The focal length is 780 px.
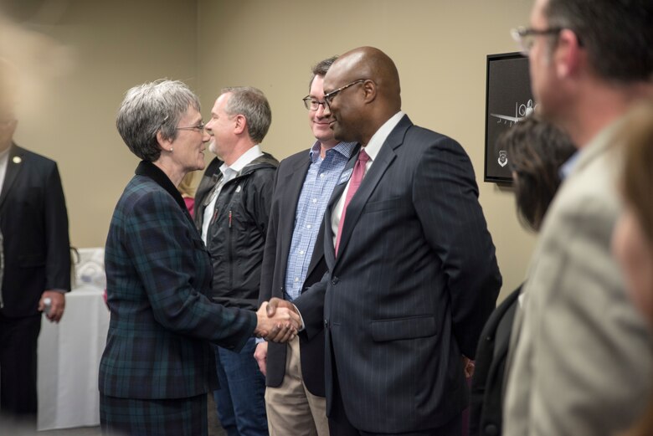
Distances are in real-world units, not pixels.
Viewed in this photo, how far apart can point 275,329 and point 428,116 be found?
63.0 inches

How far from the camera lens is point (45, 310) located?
357cm

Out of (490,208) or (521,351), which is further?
(490,208)

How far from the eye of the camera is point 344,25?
14.1 feet

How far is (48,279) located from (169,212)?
1672 mm

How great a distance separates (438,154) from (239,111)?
1729 millimetres

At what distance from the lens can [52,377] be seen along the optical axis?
4395 millimetres

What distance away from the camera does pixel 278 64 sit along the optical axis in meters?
5.00

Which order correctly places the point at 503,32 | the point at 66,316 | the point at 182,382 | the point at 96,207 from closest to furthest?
the point at 182,382, the point at 503,32, the point at 66,316, the point at 96,207

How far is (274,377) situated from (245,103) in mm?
1456

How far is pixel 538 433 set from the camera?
0.86 m

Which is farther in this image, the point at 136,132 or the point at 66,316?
the point at 66,316

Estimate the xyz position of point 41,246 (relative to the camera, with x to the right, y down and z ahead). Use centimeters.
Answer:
(-131, 13, 358)

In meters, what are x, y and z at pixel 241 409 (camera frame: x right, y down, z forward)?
(-0.37, 0.84, 3.41)

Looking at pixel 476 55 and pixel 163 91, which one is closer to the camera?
pixel 163 91

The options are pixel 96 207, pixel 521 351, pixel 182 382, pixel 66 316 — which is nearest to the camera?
pixel 521 351

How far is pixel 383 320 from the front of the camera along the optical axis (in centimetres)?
209

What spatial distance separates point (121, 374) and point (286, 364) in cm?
69

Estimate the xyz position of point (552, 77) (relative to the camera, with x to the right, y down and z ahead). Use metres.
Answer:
(0.30, -0.19, 1.02)

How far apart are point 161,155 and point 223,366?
142 cm

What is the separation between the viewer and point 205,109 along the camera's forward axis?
19.7 ft

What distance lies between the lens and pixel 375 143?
7.38 feet

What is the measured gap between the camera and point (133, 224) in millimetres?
2141
